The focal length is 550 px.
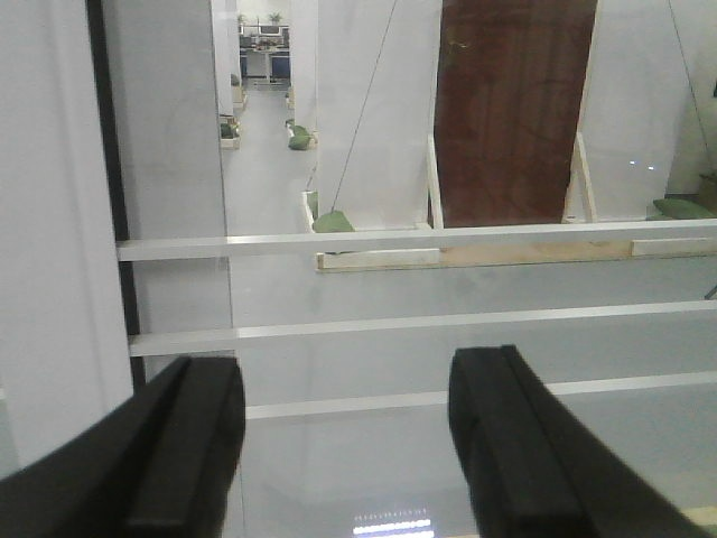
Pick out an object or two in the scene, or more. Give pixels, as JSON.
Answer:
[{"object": "dark red-brown panel", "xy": [511, 111]}]

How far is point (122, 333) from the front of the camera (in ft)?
1.183

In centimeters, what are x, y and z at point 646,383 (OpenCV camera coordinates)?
(23.5, 10.9, 44.2)

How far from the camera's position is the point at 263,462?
42.6 centimetres

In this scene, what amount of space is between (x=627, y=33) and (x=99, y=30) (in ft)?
1.103

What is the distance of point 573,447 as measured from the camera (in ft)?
0.276

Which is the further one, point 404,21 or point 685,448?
point 685,448

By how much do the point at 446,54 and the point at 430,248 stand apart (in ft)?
0.434

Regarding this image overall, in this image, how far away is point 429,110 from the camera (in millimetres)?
400

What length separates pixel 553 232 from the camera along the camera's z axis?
0.380m

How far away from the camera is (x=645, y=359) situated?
434 mm

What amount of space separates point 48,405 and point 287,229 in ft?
0.666

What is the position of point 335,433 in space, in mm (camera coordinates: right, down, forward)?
(-9, 139, 414)

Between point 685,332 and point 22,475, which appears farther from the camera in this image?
point 685,332

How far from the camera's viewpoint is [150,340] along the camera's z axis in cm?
36.7

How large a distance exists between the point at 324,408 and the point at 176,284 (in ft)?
0.452

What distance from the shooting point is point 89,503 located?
0.068 metres
